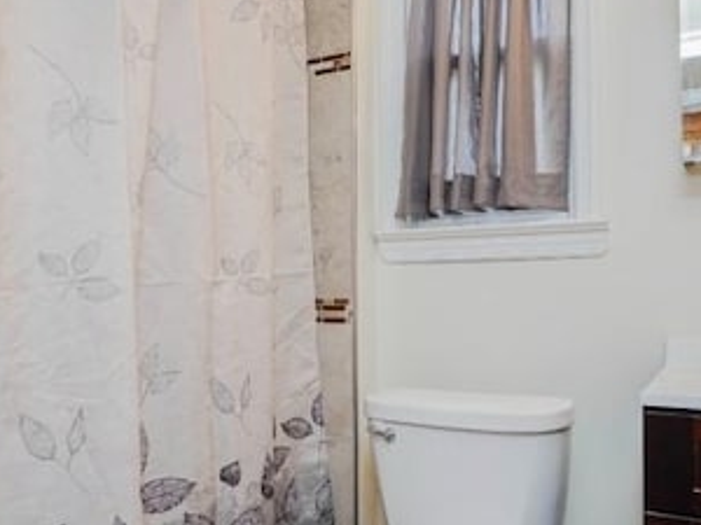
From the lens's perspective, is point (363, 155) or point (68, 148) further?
point (363, 155)

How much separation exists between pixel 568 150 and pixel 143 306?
103 cm

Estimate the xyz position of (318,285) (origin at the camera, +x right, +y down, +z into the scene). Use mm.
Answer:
(-80, 65, 1767)

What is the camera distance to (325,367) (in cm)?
175

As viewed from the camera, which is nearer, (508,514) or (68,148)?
(68,148)

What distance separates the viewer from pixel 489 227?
163 cm

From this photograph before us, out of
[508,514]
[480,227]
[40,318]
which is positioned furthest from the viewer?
[480,227]

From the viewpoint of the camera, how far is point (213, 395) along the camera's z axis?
4.65ft

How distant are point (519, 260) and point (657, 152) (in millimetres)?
403

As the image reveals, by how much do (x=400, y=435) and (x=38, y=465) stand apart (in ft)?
2.38

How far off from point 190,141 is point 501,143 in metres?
0.74

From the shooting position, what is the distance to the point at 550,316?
1571mm

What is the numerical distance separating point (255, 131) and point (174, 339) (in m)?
0.53

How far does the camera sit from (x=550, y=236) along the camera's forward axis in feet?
5.13

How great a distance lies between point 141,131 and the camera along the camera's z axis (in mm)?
1246

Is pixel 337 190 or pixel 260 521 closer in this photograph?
pixel 260 521

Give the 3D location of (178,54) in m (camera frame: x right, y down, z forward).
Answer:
(-0.35, -0.42, 1.36)

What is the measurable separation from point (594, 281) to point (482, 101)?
1.72ft

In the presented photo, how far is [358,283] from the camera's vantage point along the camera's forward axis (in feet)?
5.66

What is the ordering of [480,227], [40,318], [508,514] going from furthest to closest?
[480,227] → [508,514] → [40,318]

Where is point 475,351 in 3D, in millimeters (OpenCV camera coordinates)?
(329, 232, 1663)

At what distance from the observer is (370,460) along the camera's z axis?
1.76 m

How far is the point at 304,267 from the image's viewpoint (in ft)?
5.52
